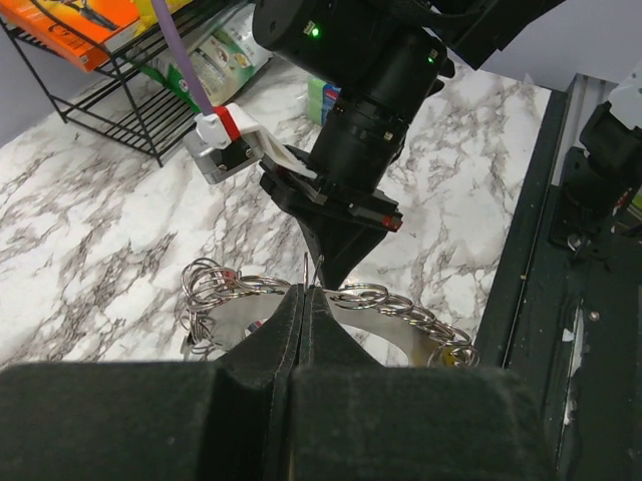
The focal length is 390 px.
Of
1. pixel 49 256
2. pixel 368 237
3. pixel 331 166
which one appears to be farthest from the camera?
pixel 49 256

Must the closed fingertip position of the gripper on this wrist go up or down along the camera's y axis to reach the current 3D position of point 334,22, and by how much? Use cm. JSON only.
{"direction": "up", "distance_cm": 14.0}

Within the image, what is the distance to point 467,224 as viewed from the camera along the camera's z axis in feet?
1.69

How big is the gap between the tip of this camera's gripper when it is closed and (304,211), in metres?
0.13

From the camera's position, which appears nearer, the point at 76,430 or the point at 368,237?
the point at 76,430

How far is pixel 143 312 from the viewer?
1.425ft

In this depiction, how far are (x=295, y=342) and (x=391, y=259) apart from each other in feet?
1.32

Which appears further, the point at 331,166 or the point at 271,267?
the point at 271,267

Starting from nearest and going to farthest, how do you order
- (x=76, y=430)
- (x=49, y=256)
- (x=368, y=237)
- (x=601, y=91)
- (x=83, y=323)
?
(x=76, y=430) → (x=368, y=237) → (x=83, y=323) → (x=49, y=256) → (x=601, y=91)

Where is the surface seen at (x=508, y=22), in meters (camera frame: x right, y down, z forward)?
(0.102, -0.123, 0.215)

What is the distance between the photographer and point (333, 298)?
152mm

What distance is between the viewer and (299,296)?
13.0cm

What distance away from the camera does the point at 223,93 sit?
0.58 metres

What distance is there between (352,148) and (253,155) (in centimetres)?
6.9

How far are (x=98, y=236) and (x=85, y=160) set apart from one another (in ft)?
0.48

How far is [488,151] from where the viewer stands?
593mm

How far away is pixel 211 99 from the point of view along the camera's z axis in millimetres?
570

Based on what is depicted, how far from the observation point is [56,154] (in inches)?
22.33

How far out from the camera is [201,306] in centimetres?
17.3

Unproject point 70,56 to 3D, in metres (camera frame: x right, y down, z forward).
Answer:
(-0.283, -0.211, 0.435)

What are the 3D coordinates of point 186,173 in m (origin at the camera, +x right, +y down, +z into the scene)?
(-0.194, -0.101, 0.552)

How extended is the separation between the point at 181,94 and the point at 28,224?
0.27 metres

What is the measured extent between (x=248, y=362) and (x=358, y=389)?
0.167ft

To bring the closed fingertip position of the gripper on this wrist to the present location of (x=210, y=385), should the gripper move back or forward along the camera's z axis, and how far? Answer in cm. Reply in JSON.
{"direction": "back", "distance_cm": 11.3}

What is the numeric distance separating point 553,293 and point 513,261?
58 mm

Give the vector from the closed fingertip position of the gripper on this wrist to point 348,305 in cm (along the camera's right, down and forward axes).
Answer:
(1.6, 0.4, 0.3)

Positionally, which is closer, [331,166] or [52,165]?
[331,166]
